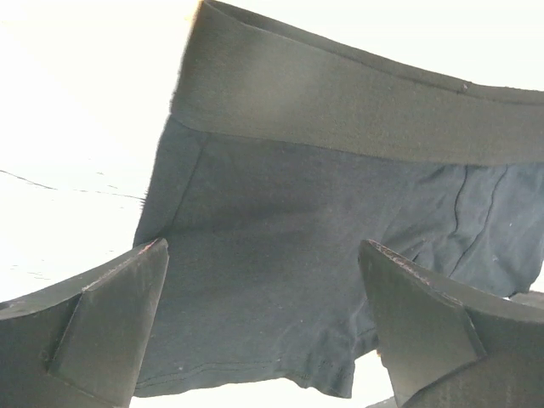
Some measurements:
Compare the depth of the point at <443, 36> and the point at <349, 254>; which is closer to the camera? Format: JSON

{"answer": "point at <443, 36>"}

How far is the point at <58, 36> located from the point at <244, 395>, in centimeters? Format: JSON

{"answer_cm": 24.9}

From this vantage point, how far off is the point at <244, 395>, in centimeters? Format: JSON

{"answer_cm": 24.9}

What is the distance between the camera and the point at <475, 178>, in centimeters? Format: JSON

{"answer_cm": 21.5}

